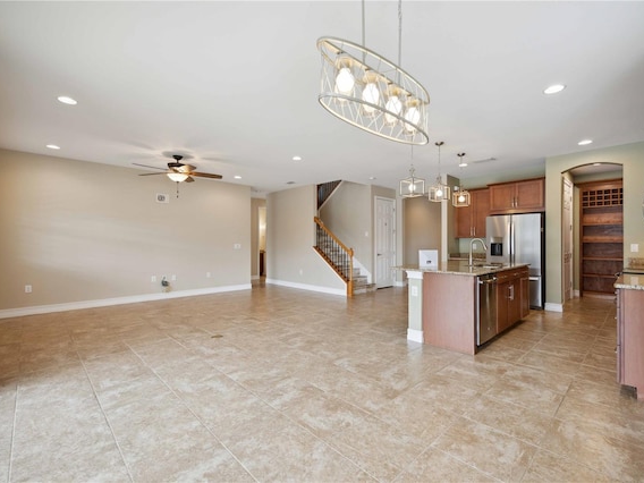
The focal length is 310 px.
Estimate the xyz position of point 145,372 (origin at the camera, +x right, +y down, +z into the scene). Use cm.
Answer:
(-175, 130, 312)

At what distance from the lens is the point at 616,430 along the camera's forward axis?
216 centimetres

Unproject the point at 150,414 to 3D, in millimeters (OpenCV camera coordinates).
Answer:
(-1293, 1303, 2368)

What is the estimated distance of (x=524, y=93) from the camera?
3.22 m

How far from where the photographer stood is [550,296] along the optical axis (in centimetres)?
575

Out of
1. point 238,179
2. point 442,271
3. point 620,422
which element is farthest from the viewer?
point 238,179

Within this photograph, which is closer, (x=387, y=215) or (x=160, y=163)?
(x=160, y=163)

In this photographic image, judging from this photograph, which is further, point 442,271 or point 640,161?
point 640,161

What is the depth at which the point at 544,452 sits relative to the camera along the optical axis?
1927 mm

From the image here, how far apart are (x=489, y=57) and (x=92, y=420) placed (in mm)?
4183

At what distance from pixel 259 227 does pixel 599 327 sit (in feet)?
30.5

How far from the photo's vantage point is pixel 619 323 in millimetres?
2740

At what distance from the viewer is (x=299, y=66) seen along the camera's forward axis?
274 centimetres

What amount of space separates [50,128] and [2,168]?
1.99 metres

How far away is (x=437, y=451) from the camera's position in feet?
6.34

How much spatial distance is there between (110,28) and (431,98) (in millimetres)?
2884

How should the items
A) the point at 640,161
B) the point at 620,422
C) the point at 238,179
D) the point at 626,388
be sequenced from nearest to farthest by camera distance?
the point at 620,422
the point at 626,388
the point at 640,161
the point at 238,179

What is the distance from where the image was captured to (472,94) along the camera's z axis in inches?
128

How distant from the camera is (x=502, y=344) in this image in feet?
13.0

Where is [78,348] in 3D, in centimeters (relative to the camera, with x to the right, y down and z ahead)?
(-296, 131, 383)

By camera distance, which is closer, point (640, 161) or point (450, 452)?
point (450, 452)

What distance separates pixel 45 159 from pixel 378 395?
6.89m

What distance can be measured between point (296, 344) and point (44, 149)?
17.6 feet
